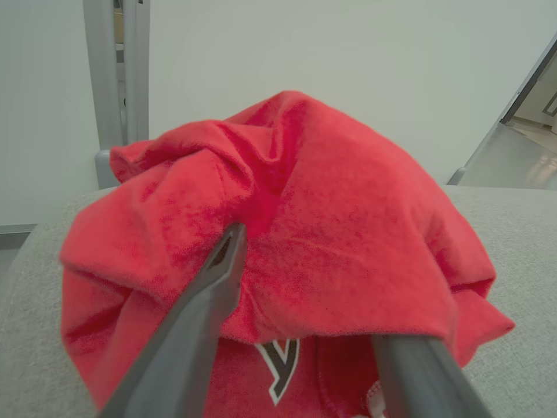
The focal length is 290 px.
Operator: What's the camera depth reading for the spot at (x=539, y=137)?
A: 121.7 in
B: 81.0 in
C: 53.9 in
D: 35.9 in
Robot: A
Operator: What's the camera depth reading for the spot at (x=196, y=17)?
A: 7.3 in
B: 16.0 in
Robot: B
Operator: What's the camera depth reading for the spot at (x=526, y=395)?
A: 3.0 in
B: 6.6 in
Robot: B
